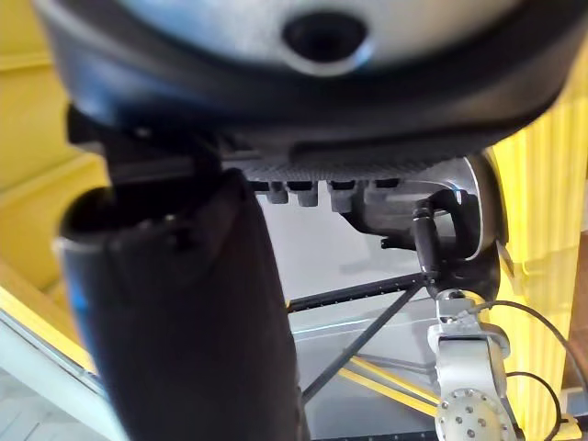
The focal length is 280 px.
> Tell me the distance from the viewpoint to the surface at (88, 330). (Unit: millimetres)
48 mm or so.
> Estimate the distance from the camera to the surface at (265, 309). (Unit: millimetres)
I'd say 68 mm.
> Estimate depth: the surface at (234, 420). (Unit: millimetres)
Roughly 62 mm.
> Which of the surface at (95, 108) and the surface at (483, 403) is the camera farther from?
Farther: the surface at (483, 403)
